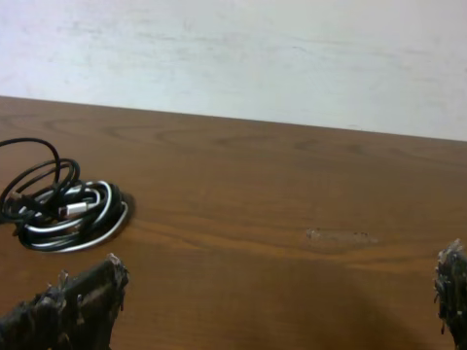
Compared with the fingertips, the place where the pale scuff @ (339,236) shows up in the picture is higher.
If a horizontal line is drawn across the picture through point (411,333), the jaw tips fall above it.
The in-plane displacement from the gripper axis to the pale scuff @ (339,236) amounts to 7.4 centimeters right and 14.2 centimeters down.
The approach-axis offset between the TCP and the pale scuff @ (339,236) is 22.4 centimeters.
